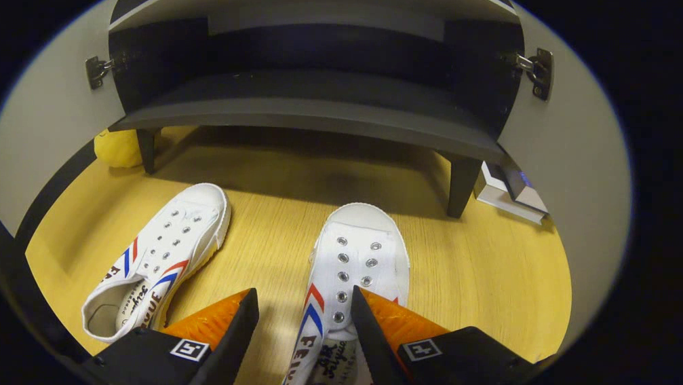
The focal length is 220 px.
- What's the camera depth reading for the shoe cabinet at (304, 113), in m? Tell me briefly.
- About 0.172 m.
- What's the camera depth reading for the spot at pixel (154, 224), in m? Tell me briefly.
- About 0.158 m.
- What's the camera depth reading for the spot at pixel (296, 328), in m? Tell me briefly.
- About 0.149 m.
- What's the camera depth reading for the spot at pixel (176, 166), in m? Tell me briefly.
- About 0.270 m.
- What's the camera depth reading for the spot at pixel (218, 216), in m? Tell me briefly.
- About 0.186 m.
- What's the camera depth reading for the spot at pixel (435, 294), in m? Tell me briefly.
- About 0.182 m.
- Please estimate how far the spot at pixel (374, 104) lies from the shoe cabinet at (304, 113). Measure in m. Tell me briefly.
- Best guess: 0.082 m.
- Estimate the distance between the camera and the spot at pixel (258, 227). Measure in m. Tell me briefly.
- Somewhere near 0.218 m.
